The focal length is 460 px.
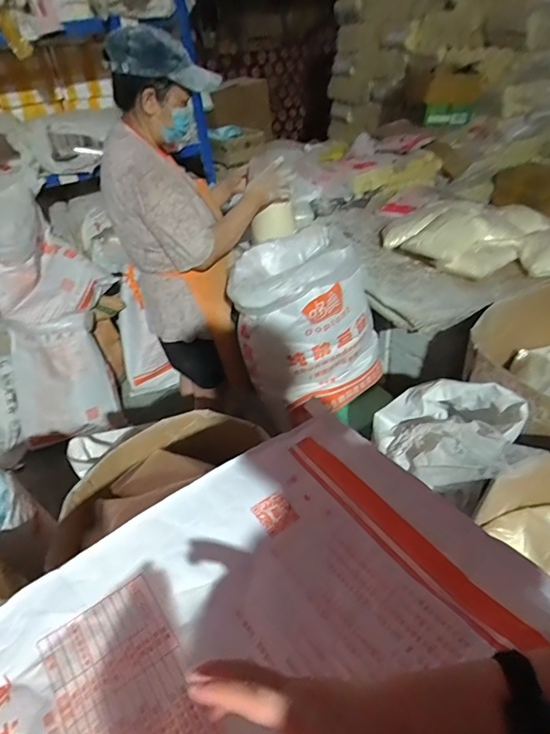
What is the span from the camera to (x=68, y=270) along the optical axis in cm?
205.0

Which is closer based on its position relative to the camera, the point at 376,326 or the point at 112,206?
the point at 112,206

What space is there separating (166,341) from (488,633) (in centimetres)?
117.7

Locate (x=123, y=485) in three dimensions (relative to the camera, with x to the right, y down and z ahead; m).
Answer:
(-0.349, 0.272, 1.048)

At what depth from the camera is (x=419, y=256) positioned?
155.7 centimetres

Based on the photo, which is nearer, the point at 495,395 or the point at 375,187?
the point at 495,395

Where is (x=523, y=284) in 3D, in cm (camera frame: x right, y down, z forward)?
(77.9, -26.0, 143.2)

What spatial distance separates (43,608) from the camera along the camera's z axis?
556 mm

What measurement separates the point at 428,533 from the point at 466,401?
62.4 centimetres

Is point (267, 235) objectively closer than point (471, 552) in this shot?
No

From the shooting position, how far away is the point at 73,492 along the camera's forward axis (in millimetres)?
978

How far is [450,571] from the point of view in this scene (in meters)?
0.548

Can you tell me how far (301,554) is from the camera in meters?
0.605

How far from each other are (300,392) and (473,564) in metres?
0.880

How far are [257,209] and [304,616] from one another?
1127 mm

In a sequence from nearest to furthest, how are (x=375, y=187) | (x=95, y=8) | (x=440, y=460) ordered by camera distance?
(x=440, y=460) → (x=95, y=8) → (x=375, y=187)

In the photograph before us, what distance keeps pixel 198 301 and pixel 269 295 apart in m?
0.308

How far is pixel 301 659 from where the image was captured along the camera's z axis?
50.7cm

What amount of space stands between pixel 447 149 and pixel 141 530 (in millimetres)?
2545

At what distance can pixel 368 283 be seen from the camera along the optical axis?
1482 millimetres

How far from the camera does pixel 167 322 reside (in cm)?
141.5

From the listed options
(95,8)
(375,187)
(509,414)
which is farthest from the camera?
(375,187)

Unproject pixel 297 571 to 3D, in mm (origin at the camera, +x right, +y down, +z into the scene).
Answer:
(29, 264, 588)
